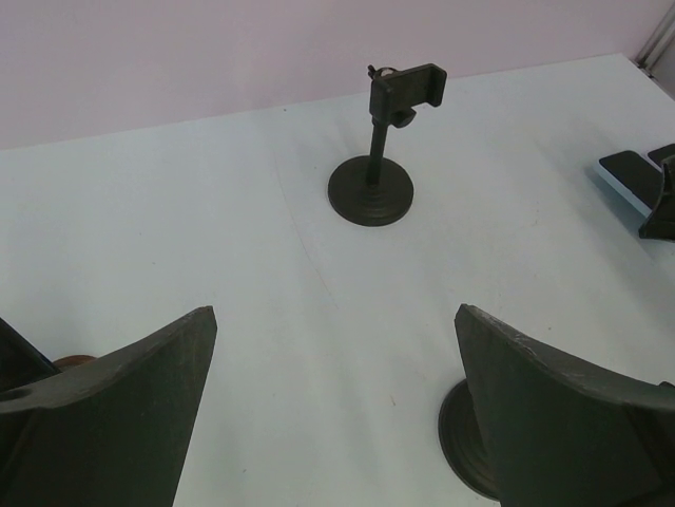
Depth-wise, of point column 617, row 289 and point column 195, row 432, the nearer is point column 195, row 432.
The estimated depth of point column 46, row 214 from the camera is five hundred six millimetres.
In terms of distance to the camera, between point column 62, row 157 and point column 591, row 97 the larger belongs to point column 591, row 97.
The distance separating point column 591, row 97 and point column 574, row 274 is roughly three hundred sixty-seven millimetres.
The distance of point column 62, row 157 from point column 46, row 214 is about one hundred millimetres.
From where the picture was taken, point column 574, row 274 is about four hundred ninety-six millimetres away.
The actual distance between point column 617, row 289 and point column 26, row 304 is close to six hundred seventy-two millimetres.
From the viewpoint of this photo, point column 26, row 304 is four hundred forty-one millimetres away.
